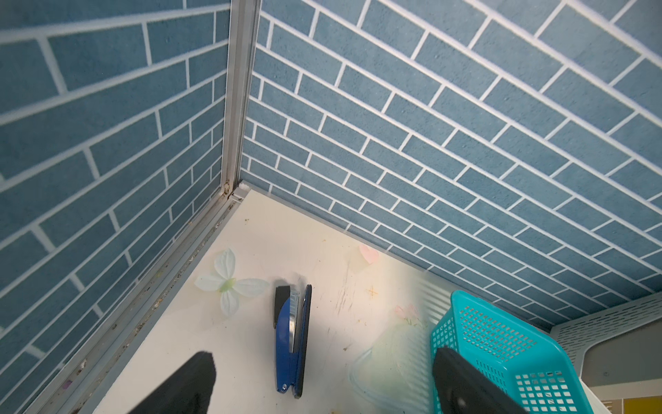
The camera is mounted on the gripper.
Compute the distance from the fingertips to the stapler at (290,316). (Unit: millimeters) A rough figure will do.

Measured at the fingertips, my distance to the stapler is 302 mm.

